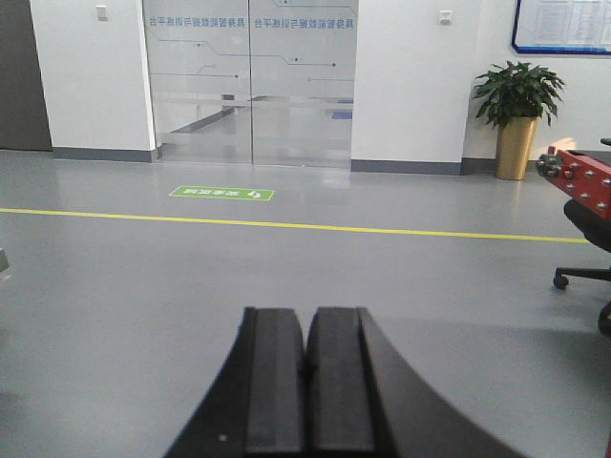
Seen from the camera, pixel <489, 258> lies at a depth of 243 cm.
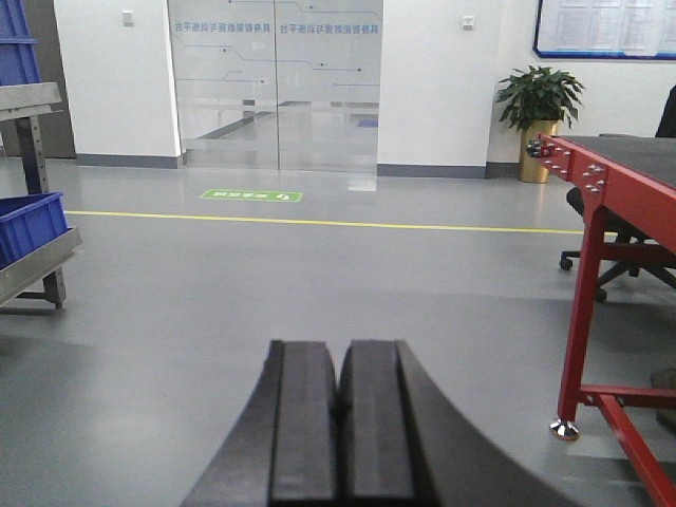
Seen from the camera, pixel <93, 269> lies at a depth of 255 cm.
